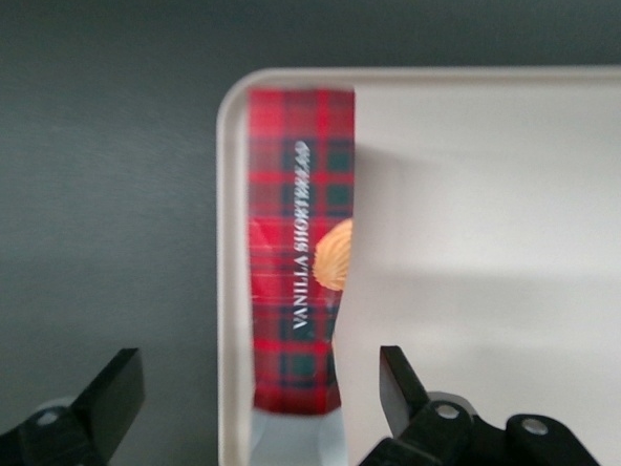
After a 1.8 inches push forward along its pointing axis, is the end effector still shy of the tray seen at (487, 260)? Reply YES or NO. YES
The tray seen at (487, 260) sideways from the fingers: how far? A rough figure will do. About 14 centimeters to the right.
